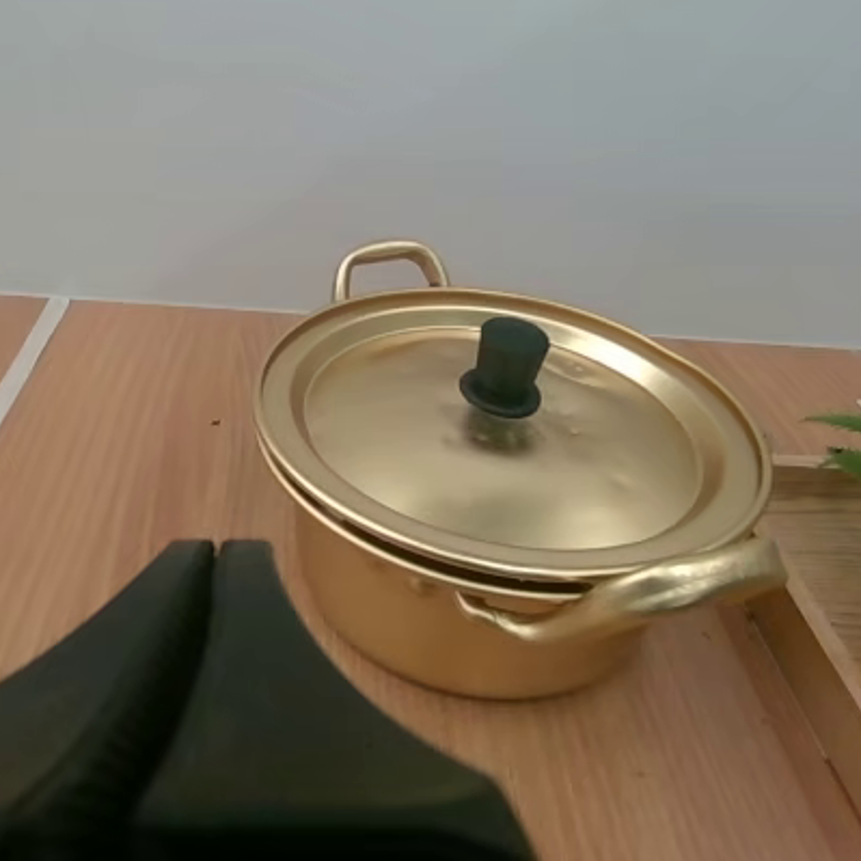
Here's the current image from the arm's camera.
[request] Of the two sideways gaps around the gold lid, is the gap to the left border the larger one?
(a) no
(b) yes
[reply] b
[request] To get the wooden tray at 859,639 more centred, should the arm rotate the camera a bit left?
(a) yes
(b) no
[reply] b
